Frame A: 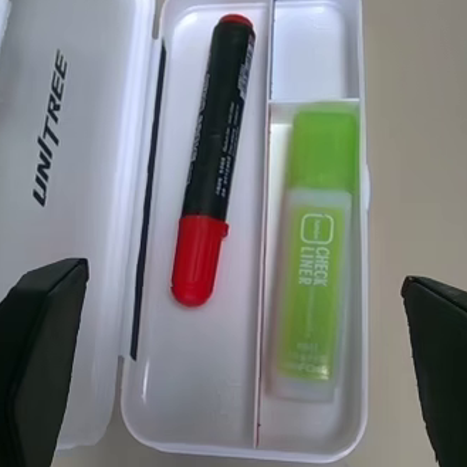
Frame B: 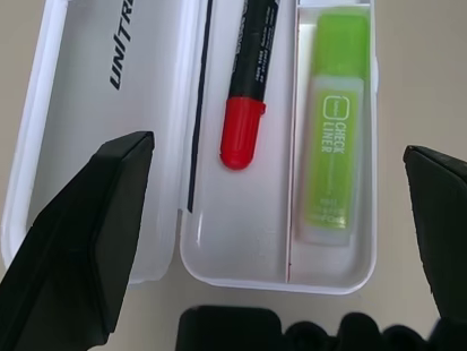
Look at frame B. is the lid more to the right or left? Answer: right
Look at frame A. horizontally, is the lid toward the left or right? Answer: right
